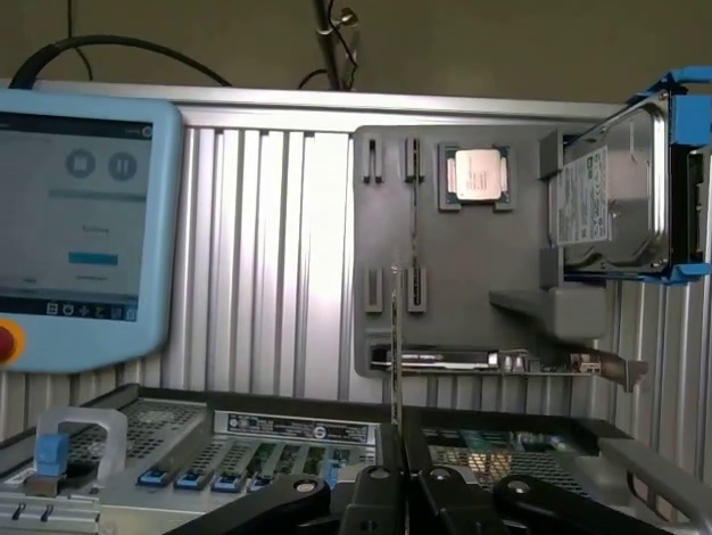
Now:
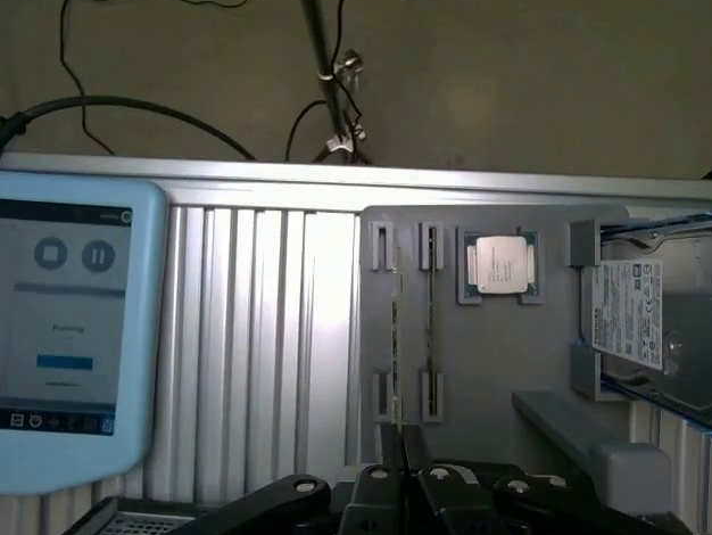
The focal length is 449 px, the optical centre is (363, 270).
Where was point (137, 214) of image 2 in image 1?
[156, 128]
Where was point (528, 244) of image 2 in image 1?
[501, 156]
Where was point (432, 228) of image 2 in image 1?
[416, 141]
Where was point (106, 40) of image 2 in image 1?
[111, 19]
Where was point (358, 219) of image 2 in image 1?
[352, 139]
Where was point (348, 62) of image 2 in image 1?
[345, 18]
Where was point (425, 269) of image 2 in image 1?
[410, 178]
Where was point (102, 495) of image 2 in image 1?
[125, 380]
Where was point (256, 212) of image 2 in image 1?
[261, 133]
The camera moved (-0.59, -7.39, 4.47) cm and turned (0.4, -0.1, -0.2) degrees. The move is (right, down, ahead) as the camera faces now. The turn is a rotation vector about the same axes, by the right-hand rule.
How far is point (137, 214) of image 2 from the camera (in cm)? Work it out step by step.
In image 1: (156, 128)
Lens distortion: small
Corrected for the turn = (156, 128) rotated by (-0.4, 0.1, 0.2) degrees = (158, 131)
Parallax in y = 131 − 214 = -83 px
Pixels from centre = 131 − 270 = -139 px
Depth = (focal length × move down − pixels from centre × move ahead) ÷ parallax = (449 × (-7.39) − (-139) × 4.47) ÷ (-83) = (-3318.11 − (-621.33)) ÷ (-83) = -2696.78 ÷ (-83) = 32.5 cm
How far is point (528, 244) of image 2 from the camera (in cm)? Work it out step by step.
In image 1: (501, 156)
Lens distortion: small
Corrected for the turn = (501, 156) rotated by (-0.4, 0.1, 0.2) degrees = (502, 160)
Parallax in y = 160 − 244 = -84 px
Pixels from centre = 160 − 270 = -110 px
Depth = (focal length × move down − pixels from centre × move ahead) ÷ parallax = (449 × (-7.39) − (-110) × 4.47) ÷ (-84) = (-3318.11 − (-491.7)) ÷ (-84) = -2826.41 ÷ (-84) = 33.6 cm
